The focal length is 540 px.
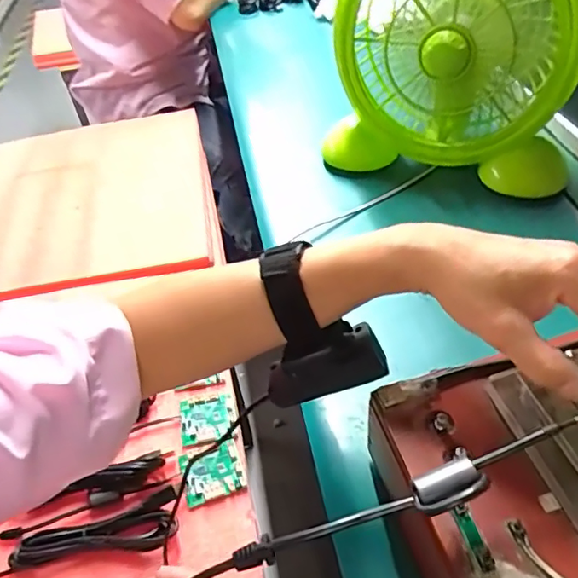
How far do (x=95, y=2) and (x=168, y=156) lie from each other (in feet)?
1.192

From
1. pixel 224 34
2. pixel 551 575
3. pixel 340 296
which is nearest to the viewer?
pixel 551 575

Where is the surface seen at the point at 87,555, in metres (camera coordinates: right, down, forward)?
(-0.185, 0.244, 0.493)

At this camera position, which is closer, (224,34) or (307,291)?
(307,291)

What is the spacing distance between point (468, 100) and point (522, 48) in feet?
0.378

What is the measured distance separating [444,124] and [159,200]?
24.21 inches

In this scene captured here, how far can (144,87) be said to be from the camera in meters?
1.171

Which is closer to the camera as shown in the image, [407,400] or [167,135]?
[407,400]

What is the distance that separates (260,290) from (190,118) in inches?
33.45

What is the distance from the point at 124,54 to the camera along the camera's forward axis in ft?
3.682

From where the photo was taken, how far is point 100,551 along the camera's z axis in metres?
0.494

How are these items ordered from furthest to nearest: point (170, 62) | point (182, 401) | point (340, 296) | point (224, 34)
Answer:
point (170, 62) → point (224, 34) → point (182, 401) → point (340, 296)

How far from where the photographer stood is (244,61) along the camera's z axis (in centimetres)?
104.9

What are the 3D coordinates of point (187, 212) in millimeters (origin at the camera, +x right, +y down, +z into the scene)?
(-203, -152, 1073)

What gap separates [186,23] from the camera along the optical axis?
105.4 cm

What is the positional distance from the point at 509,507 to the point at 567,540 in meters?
0.027

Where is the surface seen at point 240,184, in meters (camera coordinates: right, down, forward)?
(-0.107, -0.231, 1.190)

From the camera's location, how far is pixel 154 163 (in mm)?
1026

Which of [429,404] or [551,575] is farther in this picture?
[429,404]

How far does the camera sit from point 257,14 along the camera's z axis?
1.025 meters

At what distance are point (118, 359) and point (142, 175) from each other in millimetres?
797

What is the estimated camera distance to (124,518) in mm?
506

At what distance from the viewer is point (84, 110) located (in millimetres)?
1231
